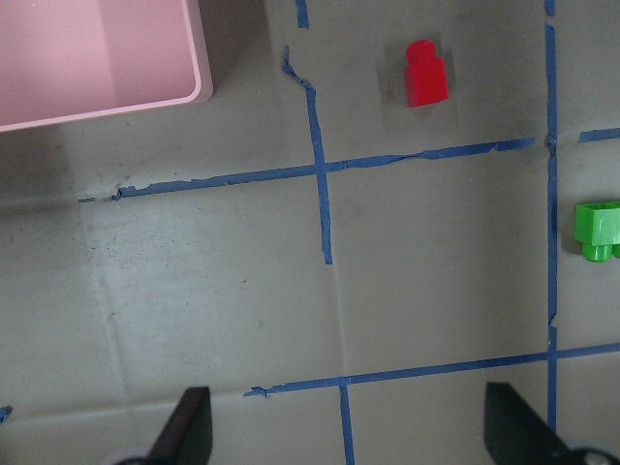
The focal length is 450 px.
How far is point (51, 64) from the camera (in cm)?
43.2
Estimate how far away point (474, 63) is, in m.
0.443
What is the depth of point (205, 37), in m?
0.432
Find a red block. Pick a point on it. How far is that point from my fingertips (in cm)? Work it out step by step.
Where the fingertips would meet: at (345, 394), depth ≈ 16.0 cm
Red block: at (424, 73), depth ≈ 41.4 cm
Ahead = object depth − fingertip depth = 41.4 − 16.0 = 25.4 cm
Right of the fingertips ≈ 9.2 cm
Down from the fingertips ≈ -20.4 cm
Distance = √(ahead² + right² + down²) = √(25.4² + 9.2² + (-20.4)²) = 33.9 cm
